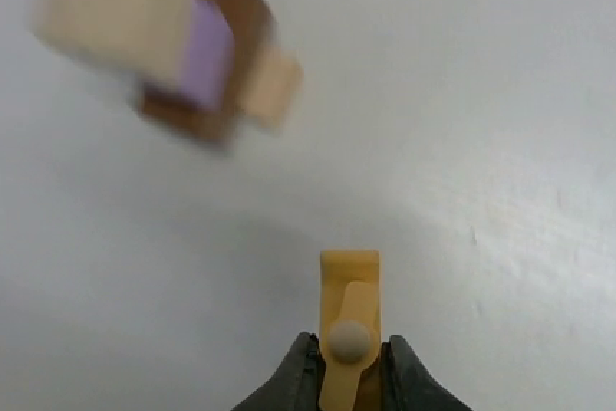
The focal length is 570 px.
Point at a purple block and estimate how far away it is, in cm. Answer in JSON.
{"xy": [208, 52], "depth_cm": 19.5}
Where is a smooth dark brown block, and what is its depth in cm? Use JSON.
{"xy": [246, 13], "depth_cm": 21.0}
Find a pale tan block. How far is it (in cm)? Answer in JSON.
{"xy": [115, 9], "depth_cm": 14.4}
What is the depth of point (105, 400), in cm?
25.9
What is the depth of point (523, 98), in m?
0.234
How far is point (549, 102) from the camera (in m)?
0.233
